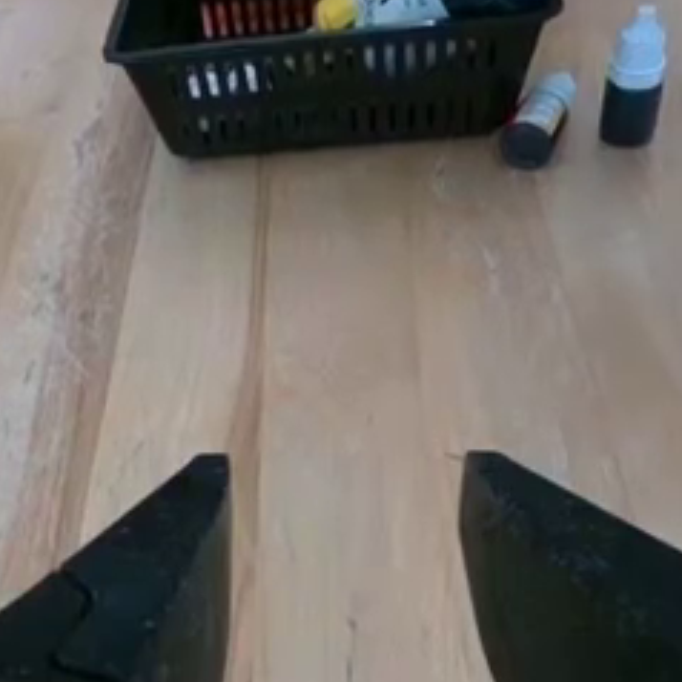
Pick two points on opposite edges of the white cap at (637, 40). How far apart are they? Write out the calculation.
Real span: about 2.4 cm
Edge pixels: (637, 12), (637, 87)
Span in the image = 87 - 12 = 75 px
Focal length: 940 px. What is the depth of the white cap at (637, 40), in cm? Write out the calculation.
Depth = focal length * real span / span in the image = 940 * 2.4 / 75 = 30.1 cm
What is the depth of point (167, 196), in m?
0.357
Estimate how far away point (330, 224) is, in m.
0.331
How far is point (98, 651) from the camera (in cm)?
6.1
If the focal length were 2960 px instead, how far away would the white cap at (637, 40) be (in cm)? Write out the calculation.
Depth = focal length * real span / span in the image = 2960 * 2.4 / 75 = 94.7 cm
